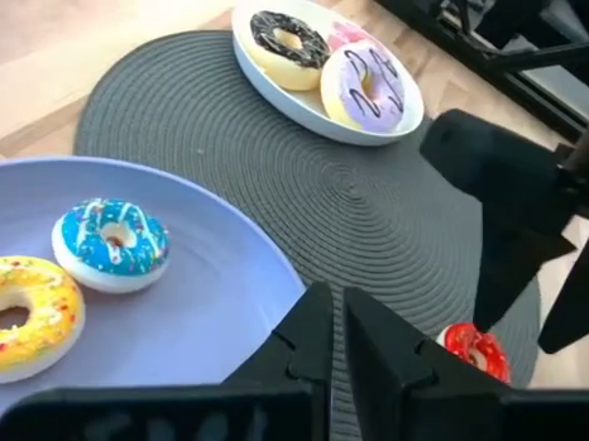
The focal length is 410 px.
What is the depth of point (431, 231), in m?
0.327
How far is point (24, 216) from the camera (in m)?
0.187
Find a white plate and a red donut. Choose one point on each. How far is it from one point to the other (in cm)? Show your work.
White plate: at (298, 105), depth ≈ 31.2 cm
Red donut: at (473, 345), depth ≈ 25.0 cm
Gap in the image plane ≈ 19.8 cm
Depth gap = 31.2 - 25.0 = 6.2 cm
Distance = sqrt(gap in the image plane^2 + depth gap^2) = sqrt(19.8^2 + 6.2^2) = 20.7 cm
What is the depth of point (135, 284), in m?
0.179
